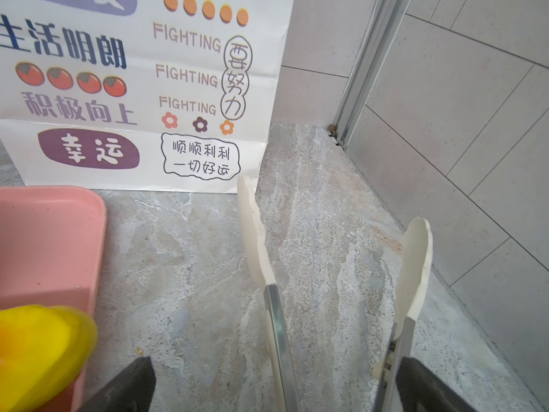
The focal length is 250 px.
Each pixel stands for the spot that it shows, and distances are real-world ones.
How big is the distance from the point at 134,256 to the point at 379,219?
26.5 cm

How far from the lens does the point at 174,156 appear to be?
23.8 centimetres

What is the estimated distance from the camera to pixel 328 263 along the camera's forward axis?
0.238 meters

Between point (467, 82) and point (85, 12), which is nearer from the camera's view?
point (85, 12)

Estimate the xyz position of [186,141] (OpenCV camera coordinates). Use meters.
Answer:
(-0.080, -0.053, 0.233)

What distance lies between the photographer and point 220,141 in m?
0.240

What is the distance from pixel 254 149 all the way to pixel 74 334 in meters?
0.192

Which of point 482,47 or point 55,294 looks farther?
point 482,47

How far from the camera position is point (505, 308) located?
0.856 ft

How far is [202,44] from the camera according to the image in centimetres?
18.7

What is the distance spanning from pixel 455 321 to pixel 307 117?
1.244 ft

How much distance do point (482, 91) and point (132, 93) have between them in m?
0.353

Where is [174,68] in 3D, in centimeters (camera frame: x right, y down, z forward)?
(-7.3, -9.3, 19.2)

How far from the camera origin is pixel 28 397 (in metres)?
0.098

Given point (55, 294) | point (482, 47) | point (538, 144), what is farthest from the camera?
point (482, 47)

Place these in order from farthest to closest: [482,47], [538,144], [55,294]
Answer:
[482,47] > [538,144] > [55,294]

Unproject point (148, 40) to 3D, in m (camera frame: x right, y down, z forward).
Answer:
(-0.085, -0.103, 0.179)

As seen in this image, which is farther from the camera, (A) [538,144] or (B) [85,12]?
(A) [538,144]

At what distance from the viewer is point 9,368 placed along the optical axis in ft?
0.323

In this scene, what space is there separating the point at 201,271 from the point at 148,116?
0.411 ft

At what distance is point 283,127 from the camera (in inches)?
16.73

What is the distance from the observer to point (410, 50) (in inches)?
14.94

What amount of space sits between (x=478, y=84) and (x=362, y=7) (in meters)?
0.204
